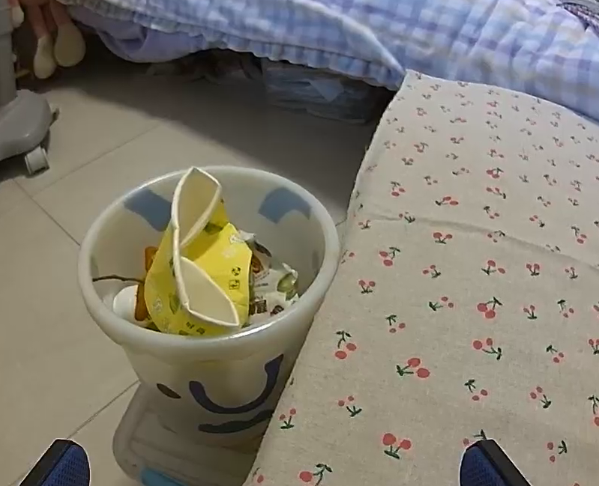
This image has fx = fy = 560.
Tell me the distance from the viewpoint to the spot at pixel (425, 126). 45.0 cm.
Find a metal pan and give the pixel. I don't see a metal pan.
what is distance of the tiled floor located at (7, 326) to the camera 64.4 cm.
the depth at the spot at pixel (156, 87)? 129.2 cm.
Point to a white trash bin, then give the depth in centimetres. (217, 368), 28.6 cm
